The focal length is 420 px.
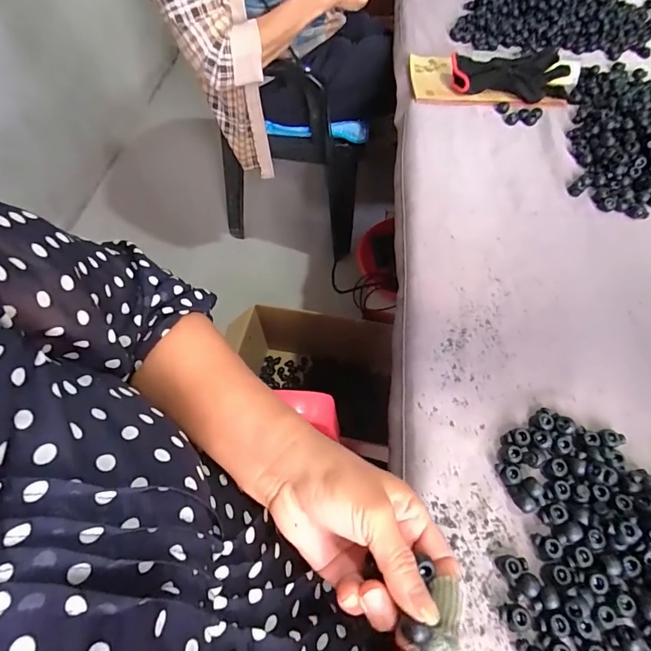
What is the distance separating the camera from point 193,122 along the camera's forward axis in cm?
147.4

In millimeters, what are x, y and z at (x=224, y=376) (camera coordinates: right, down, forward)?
(-73, 37, 303)

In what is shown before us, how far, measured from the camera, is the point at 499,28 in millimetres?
731

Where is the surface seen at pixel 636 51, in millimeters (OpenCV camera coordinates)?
(529, -467, 711)

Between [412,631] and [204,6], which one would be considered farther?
[204,6]

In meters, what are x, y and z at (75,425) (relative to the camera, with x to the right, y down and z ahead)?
(-0.114, 0.046, 0.191)

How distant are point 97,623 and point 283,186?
124.6cm

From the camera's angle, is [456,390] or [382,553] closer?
[382,553]

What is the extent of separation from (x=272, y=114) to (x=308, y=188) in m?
0.40

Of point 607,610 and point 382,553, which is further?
point 607,610

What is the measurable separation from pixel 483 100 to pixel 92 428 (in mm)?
643

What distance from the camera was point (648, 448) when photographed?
0.35 metres

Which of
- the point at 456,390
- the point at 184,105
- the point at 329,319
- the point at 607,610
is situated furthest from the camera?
the point at 184,105

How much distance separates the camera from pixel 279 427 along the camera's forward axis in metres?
0.27

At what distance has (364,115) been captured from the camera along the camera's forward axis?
0.90 metres

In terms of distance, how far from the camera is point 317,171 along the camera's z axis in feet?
4.07

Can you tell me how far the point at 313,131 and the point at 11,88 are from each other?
68.0cm

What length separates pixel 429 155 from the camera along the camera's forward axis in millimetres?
541

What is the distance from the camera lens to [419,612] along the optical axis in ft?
0.70

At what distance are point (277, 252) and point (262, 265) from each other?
5.6 centimetres

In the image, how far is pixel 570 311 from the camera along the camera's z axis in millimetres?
422

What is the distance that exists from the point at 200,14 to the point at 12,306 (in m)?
0.66

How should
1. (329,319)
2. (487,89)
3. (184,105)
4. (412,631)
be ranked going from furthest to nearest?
1. (184,105)
2. (329,319)
3. (487,89)
4. (412,631)
